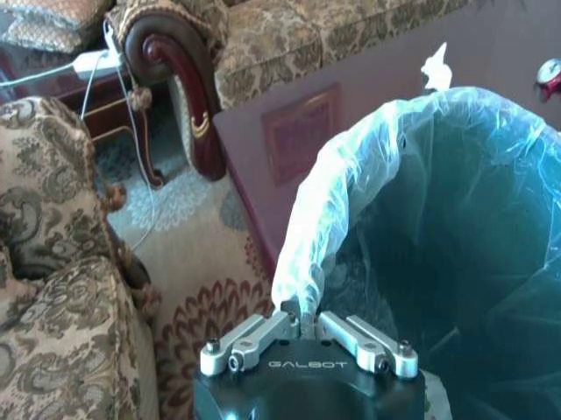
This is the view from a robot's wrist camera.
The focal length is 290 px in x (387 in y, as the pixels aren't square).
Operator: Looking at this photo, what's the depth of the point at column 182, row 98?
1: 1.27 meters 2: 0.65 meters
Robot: 1
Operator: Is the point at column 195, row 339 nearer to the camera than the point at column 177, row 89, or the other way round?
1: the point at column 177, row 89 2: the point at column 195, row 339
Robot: 2
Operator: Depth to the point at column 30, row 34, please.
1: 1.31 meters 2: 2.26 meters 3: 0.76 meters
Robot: 1
